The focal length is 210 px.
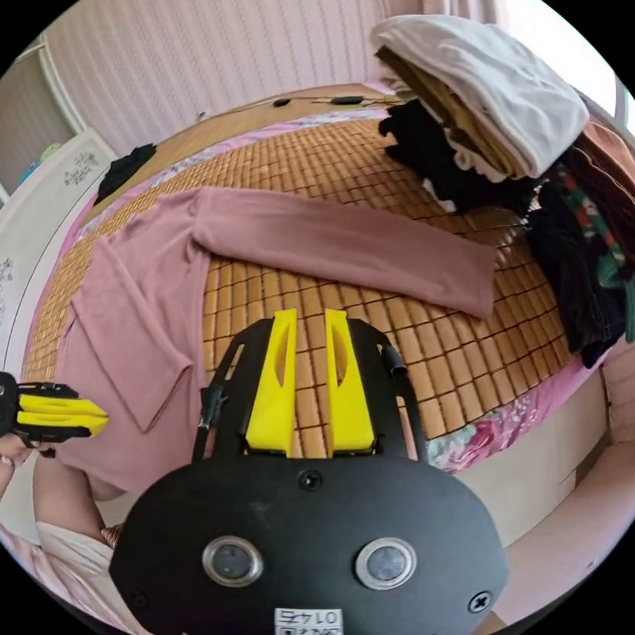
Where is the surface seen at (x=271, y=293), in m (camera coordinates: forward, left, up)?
(0.325, 0.071, 0.037)

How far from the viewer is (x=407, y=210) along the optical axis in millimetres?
365

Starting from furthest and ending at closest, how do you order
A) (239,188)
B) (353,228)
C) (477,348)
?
(239,188), (353,228), (477,348)

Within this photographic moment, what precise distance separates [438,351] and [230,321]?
0.303 m

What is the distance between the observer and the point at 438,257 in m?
0.301

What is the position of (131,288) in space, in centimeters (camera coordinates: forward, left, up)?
(38.2, 42.8, 6.5)

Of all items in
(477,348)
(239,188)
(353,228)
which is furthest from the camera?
(239,188)

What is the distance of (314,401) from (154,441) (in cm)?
26.5

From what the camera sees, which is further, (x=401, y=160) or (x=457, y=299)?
(x=401, y=160)

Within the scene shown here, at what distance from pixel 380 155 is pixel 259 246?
0.427 m

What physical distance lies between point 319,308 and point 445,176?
35.3 centimetres

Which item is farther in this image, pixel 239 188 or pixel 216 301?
pixel 239 188

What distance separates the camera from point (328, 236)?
0.350m

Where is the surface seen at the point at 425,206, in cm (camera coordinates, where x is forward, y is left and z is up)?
(36.5, -21.7, 22.0)

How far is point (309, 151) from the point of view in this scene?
52.7cm

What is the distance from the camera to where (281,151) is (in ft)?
1.823

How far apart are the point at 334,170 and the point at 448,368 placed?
1.618ft

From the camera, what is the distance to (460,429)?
0.216 metres

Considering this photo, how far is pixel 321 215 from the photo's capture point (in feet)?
1.236

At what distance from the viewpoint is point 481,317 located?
10.23 inches

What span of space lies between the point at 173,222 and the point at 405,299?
1.913 feet

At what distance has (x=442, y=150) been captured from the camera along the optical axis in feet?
0.947

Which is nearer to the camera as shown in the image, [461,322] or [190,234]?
[461,322]
